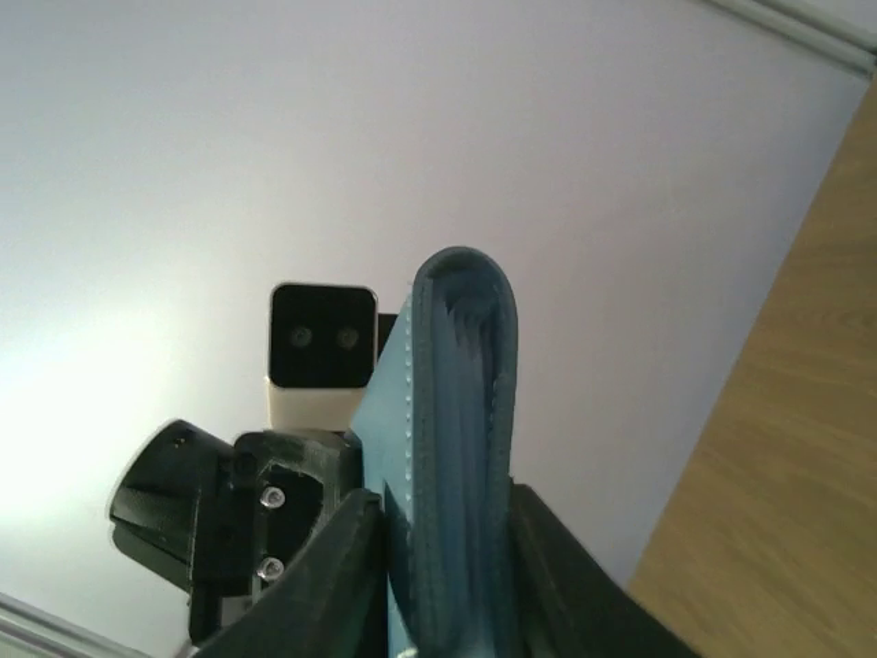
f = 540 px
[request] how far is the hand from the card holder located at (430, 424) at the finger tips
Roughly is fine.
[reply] Around 0.03 meters
